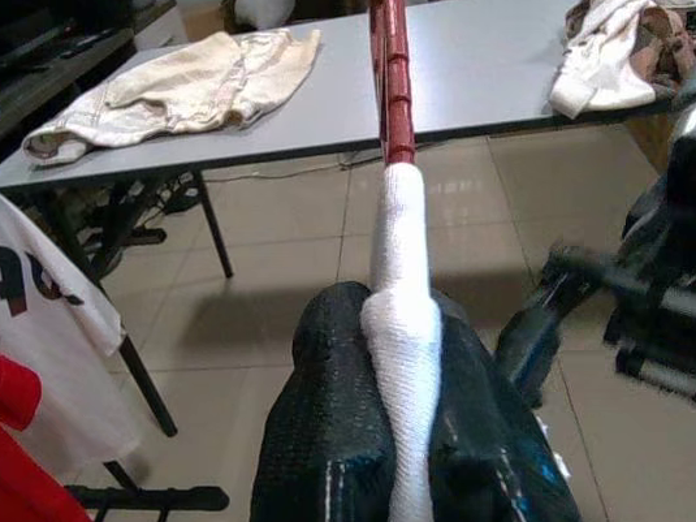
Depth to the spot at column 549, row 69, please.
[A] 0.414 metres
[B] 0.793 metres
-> [B] 0.793 metres
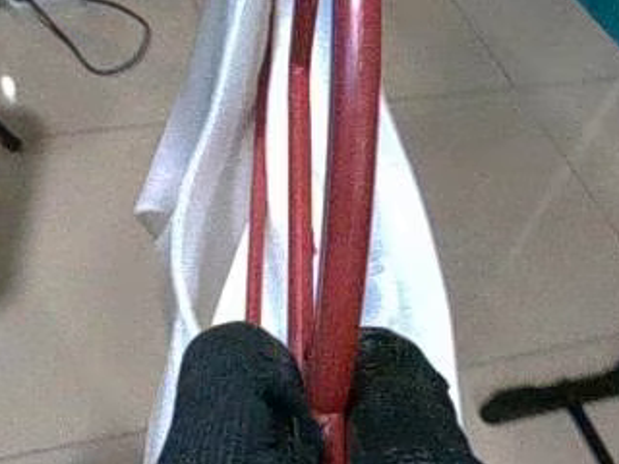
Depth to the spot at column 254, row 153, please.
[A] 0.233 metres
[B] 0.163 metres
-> [B] 0.163 metres
